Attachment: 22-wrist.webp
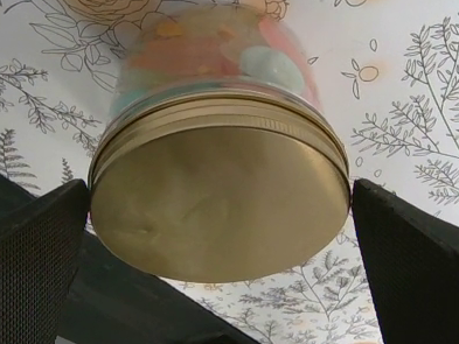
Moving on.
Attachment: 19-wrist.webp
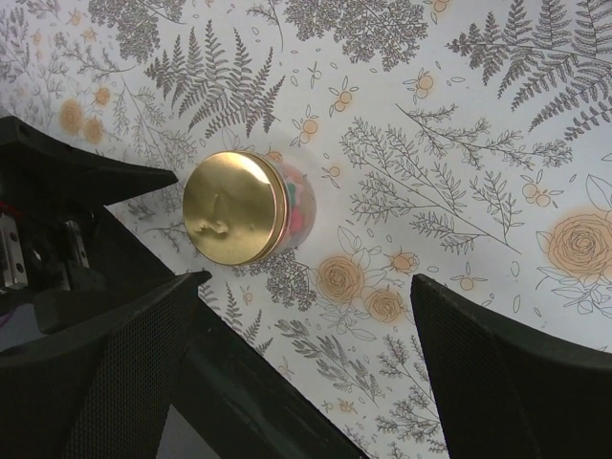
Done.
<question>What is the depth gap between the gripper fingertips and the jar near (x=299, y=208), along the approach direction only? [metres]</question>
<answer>To be level with the jar near (x=299, y=208), the gripper must still advance 0.113 meters.</answer>
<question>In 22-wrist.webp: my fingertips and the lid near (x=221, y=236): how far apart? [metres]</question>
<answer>The separation between the fingertips and the lid near (x=221, y=236) measures 0.015 meters.</answer>
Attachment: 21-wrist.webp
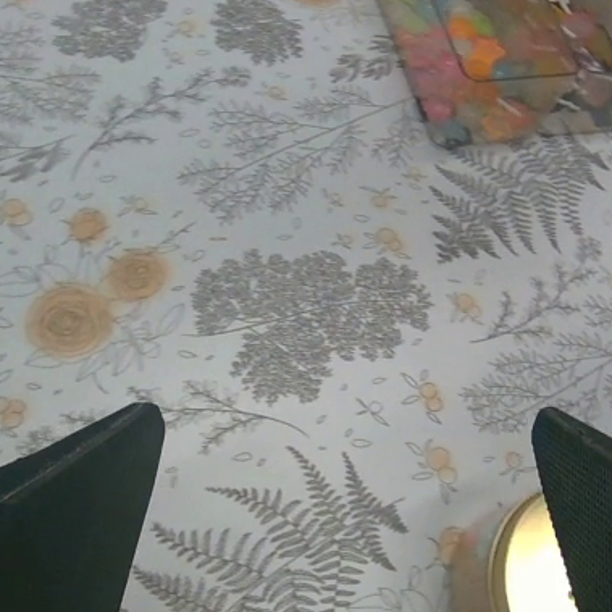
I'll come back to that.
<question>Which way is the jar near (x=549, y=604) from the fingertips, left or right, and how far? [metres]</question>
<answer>The side offset from the fingertips to the jar near (x=549, y=604) works out to 0.079 meters right.</answer>
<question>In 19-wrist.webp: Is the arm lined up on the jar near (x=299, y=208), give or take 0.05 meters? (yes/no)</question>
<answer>No.</answer>
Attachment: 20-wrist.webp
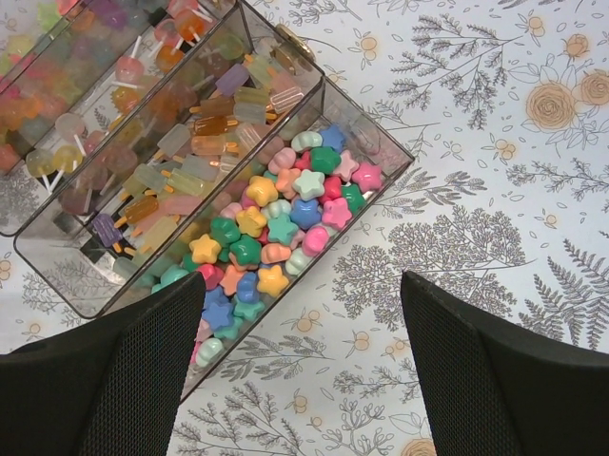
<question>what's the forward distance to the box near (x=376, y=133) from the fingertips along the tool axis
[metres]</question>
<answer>For the fingertips to be even with the box near (x=376, y=133), the arm must advance 0.125 meters.</answer>
